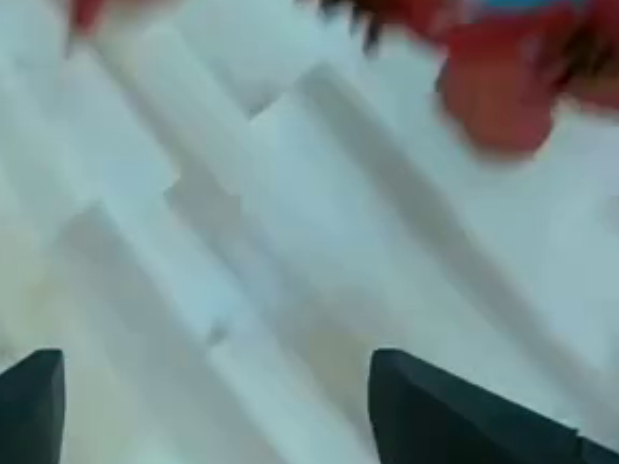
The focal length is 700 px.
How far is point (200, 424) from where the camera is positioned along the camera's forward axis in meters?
0.34

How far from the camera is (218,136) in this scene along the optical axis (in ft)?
1.14

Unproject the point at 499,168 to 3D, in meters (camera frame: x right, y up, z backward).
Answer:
(0.082, 0.028, -0.336)

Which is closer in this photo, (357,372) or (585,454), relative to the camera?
(585,454)

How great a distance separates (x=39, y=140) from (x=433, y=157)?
19.8 cm

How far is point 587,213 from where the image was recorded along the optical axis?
0.33m

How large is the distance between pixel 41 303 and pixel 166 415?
0.290 feet

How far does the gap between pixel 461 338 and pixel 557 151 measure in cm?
9.2

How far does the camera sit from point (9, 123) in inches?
14.02

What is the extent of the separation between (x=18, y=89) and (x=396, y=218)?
207mm

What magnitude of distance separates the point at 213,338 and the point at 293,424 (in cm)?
5.6

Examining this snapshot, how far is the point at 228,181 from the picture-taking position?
0.34 metres

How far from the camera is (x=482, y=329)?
1.092 feet

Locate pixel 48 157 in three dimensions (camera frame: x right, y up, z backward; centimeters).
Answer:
(-13.7, 4.0, -35.3)

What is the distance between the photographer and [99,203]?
1.148ft

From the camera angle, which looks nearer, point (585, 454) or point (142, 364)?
point (585, 454)

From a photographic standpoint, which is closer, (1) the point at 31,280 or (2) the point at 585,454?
(2) the point at 585,454

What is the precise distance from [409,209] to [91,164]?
15.9 cm

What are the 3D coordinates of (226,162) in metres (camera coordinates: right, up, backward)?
(-0.042, 0.034, -0.346)

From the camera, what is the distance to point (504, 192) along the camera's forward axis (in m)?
0.34

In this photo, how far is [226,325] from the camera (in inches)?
13.46
